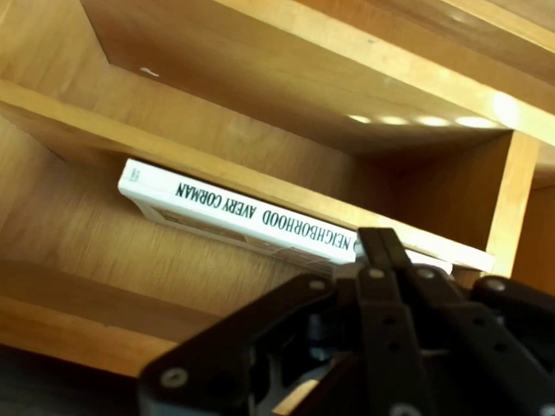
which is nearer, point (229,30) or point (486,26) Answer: point (229,30)
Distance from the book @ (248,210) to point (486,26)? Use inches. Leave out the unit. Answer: 12
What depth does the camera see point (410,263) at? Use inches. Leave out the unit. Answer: 5
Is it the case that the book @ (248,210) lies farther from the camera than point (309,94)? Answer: no
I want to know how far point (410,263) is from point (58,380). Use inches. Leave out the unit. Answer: 7
